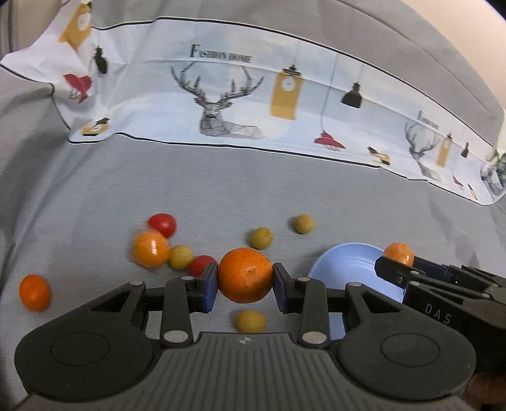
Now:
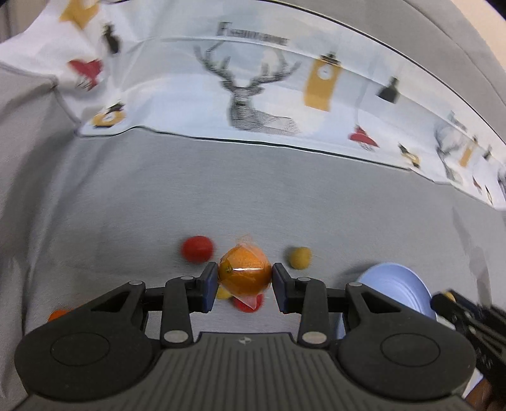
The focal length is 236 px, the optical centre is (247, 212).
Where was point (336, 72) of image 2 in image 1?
[299, 83]
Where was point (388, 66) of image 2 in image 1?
[349, 73]
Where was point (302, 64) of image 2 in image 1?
[266, 78]
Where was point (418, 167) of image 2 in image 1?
[388, 164]
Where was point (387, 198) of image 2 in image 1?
[354, 190]
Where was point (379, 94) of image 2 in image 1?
[342, 100]
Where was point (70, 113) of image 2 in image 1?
[63, 118]
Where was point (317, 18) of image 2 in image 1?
[276, 35]
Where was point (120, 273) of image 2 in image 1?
[92, 247]
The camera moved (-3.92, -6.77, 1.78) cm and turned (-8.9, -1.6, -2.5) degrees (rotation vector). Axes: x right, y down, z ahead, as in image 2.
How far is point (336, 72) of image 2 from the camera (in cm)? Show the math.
Match in image 1: (299, 83)
Lens distortion: too large to triangulate
Depth by eye ≈ 39.1 cm
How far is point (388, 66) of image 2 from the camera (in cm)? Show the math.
Match in image 1: (349, 73)
Lens distortion: too large to triangulate
Depth by eye ≈ 36.8 cm
